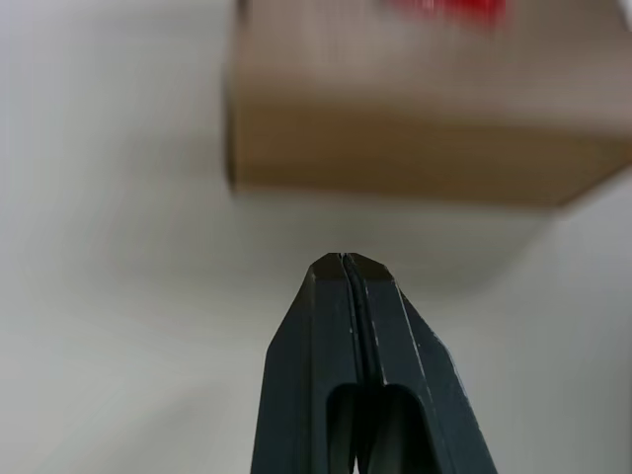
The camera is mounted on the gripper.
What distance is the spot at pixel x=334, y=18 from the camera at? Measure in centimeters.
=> Close to 12.5 cm.
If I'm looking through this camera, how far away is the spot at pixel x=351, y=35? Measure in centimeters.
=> The camera is 12.3 cm from the spot at pixel x=351, y=35.
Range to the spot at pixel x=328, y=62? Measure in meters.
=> It's 0.118 m away.
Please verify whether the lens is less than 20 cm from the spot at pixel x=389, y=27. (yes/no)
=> yes
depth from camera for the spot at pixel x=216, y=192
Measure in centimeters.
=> The spot at pixel x=216, y=192 sits about 15.8 cm away.
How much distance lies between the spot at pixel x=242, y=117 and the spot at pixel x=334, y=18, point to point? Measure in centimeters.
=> Straight line: 4.4 cm.
